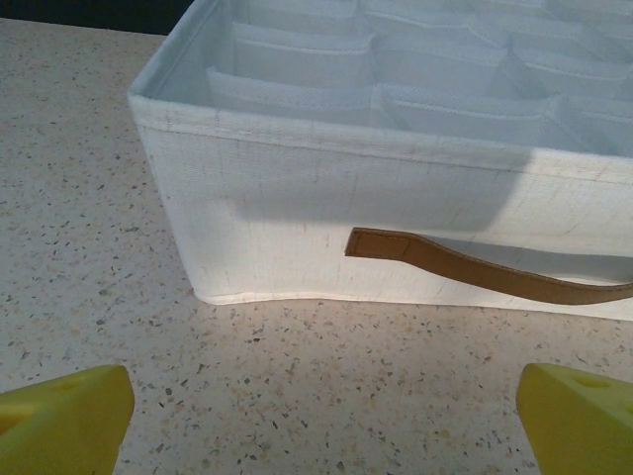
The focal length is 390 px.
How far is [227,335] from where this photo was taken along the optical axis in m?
0.183

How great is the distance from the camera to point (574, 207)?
136mm

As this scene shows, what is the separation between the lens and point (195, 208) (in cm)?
14.3

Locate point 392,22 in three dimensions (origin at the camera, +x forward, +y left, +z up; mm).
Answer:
(271, -52, 154)

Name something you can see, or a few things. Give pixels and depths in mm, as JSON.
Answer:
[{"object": "brown strap handle", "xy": [475, 266], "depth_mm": 154}, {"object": "white divided fabric box", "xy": [326, 208], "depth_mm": 143}]

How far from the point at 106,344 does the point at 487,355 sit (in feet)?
0.588

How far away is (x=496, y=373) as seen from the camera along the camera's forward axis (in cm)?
18.1

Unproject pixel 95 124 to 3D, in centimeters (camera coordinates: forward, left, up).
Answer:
(29.2, 16.9, 8.9)

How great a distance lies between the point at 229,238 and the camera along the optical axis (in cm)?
15.7

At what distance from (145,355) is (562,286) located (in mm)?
181

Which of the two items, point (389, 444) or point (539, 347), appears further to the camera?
point (539, 347)

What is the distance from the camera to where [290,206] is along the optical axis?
0.143m

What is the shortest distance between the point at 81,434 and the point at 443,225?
0.415 ft

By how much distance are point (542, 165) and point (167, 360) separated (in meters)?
0.166

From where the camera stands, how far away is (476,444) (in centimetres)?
15.9

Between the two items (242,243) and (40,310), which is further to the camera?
(40,310)

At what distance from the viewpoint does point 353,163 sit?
124 millimetres

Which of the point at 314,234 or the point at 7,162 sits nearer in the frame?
the point at 314,234
